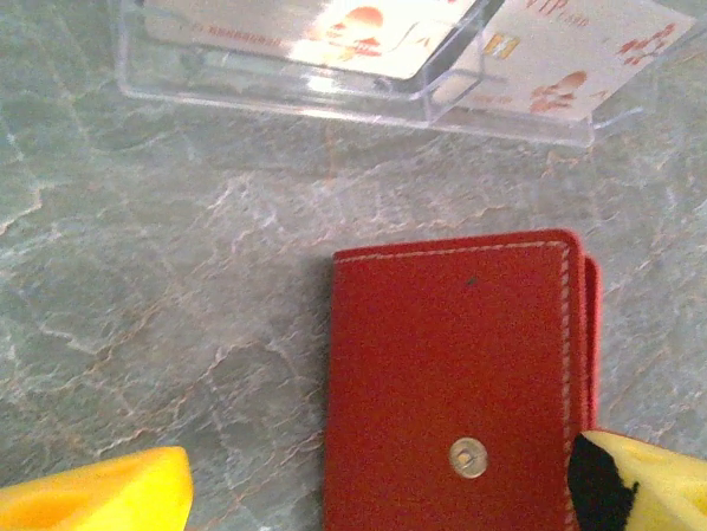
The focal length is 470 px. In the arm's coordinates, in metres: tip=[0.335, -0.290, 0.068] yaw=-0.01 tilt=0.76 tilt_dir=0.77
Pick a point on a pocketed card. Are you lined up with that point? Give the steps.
Pocketed card: at (387, 38)
Spot straight below the gripper: (280, 411)
Offset right in the picture ≈ 0.026 m
Offset up in the picture ≈ 0.112 m
Picture right, in the arm's axes = (cos(yaw), sin(yaw)) = (cos(-0.01), sin(-0.01)) = (1.000, -0.010)
Picture up, in the arm's axes = (-sin(yaw), cos(yaw)) = (0.010, 1.000)
Move = offset right × picture right + offset up × picture up = 0.026 × (1.000, -0.010) + 0.112 × (0.010, 1.000) = (0.027, 0.112) m
Target = tip + move = (0.335, -0.290) + (0.027, 0.112) = (0.362, -0.178) m
Distance to move = √(0.027² + 0.112²) = 0.115 m
Lined up (within 0.02 m)? 0.115 ≥ 0.02, so no
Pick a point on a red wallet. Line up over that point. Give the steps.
Red wallet: at (466, 337)
Spot straight below the gripper: (280, 411)
Offset right in the picture ≈ 0.029 m
Offset up in the picture ≈ 0.022 m
Picture right, in the arm's axes = (cos(yaw), sin(yaw)) = (cos(-0.01), sin(-0.01)) = (1.000, -0.010)
Picture up, in the arm's axes = (-sin(yaw), cos(yaw)) = (0.010, 1.000)
Move = offset right × picture right + offset up × picture up = 0.029 × (1.000, -0.010) + 0.022 × (0.010, 1.000) = (0.029, 0.022) m
Target = tip + move = (0.335, -0.290) + (0.029, 0.022) = (0.364, -0.268) m
Distance to move = √(0.029² + 0.022²) = 0.036 m
Lined up before moving (within 0.02 m)? 0.036 ≥ 0.02, so no
